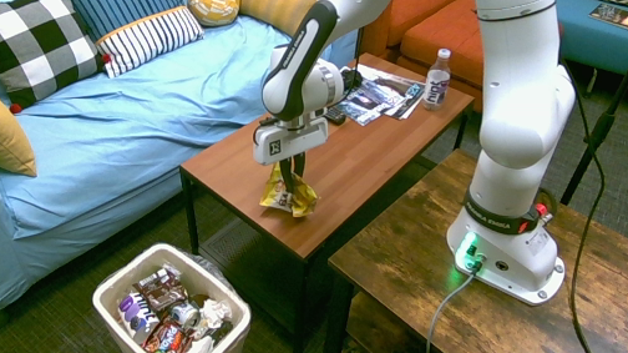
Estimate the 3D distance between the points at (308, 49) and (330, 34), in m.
0.049
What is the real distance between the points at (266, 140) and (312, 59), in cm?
25.4
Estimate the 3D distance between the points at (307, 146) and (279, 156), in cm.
8.2
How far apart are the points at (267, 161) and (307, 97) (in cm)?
20.6
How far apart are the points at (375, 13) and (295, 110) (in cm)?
22.8
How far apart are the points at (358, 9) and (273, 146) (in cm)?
37.5
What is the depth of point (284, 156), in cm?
110.7
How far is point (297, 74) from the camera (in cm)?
90.2
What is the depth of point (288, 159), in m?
1.125
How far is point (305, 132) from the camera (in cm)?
113.7
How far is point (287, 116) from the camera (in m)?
0.945
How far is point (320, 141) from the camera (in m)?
1.171
